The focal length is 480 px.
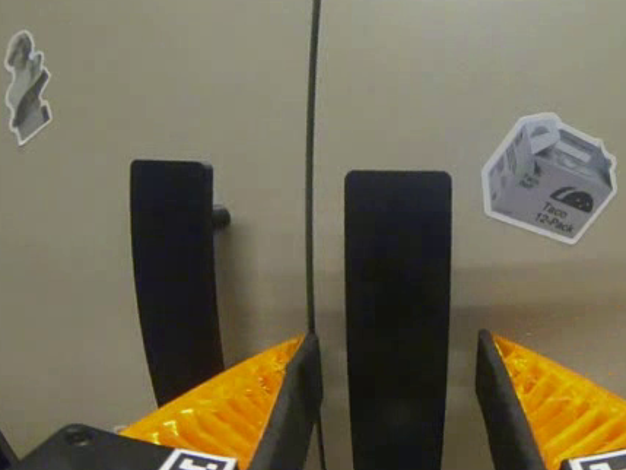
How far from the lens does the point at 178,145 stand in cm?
17.4

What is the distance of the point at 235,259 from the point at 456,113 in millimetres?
99

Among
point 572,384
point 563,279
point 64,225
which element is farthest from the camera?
point 64,225

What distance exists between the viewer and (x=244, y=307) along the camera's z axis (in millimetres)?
176

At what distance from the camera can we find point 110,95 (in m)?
0.18

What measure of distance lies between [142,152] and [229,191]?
0.04m

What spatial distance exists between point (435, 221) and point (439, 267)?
0.01m

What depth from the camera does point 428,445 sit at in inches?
5.11

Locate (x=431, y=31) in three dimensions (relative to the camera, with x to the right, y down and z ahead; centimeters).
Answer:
(3.9, -7.8, 14.2)

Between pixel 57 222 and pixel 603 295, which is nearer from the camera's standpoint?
pixel 603 295

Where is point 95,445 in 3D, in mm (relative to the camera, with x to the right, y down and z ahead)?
(-47, 52, 81)

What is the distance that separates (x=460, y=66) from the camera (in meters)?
0.14

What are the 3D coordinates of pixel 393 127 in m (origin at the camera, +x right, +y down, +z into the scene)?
(0.026, -0.040, 0.151)

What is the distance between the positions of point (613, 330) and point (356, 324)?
0.10 meters

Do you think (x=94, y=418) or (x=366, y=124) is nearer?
(x=366, y=124)

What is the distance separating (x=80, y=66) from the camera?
184mm

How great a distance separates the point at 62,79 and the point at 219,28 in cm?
8.8

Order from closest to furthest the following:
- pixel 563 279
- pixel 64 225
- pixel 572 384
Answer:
pixel 572 384
pixel 563 279
pixel 64 225

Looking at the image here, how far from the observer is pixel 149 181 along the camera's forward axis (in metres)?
0.14

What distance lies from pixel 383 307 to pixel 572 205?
7.5 centimetres

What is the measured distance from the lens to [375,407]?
0.429 feet

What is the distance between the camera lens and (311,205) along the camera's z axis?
0.533ft

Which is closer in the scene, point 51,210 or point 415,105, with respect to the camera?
point 415,105
